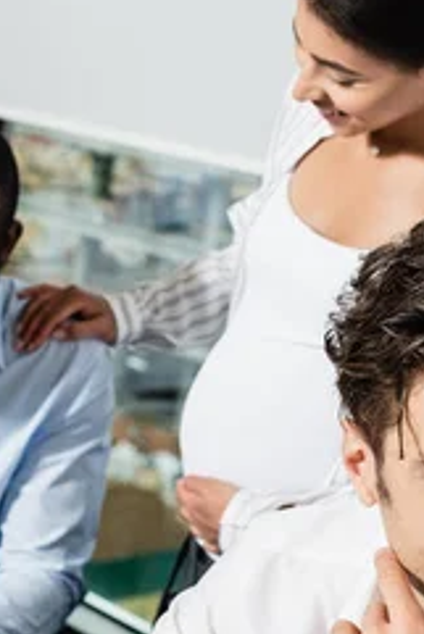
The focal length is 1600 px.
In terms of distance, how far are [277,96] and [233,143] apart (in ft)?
0.50

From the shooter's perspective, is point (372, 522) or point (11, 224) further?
point (11, 224)

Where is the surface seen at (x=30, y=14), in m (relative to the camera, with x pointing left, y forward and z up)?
(0.44, 3.84, 0.73)

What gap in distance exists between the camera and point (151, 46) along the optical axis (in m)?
3.54

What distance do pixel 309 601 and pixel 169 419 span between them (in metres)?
2.46

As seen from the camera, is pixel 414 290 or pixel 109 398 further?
pixel 109 398

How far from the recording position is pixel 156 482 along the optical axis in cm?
390

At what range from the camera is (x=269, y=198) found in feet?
7.39

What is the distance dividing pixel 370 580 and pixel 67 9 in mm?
2552

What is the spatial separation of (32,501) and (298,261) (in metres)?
0.47

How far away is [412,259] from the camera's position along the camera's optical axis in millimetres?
1360

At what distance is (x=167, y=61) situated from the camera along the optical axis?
3503 mm

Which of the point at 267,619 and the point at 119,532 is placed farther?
the point at 119,532

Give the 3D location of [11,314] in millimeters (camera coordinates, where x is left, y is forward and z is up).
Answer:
(260, 2073, 3)

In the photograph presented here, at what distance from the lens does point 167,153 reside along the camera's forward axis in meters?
3.51

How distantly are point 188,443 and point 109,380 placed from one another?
0.17m

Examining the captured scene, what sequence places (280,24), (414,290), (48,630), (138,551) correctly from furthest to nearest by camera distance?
(138,551)
(280,24)
(48,630)
(414,290)

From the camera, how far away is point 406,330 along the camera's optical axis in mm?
1307

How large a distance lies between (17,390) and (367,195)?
20.5 inches

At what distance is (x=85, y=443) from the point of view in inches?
81.8

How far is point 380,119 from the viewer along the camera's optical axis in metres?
1.99

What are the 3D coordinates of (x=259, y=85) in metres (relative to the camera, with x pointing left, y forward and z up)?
(-0.10, 3.32, 0.48)

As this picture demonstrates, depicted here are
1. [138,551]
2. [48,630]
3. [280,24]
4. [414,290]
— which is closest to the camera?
[414,290]
